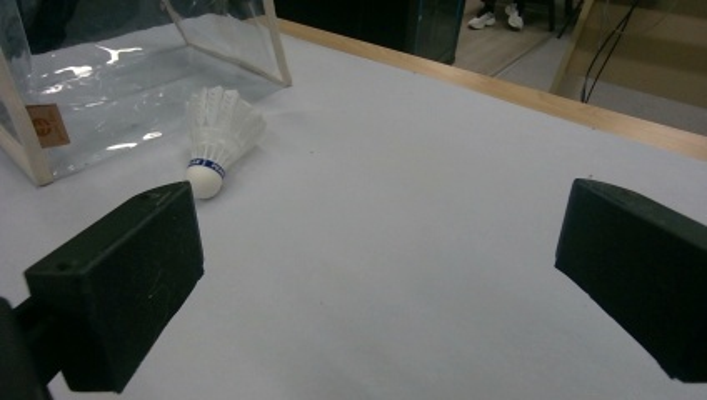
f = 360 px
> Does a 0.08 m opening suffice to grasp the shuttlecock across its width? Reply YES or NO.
YES
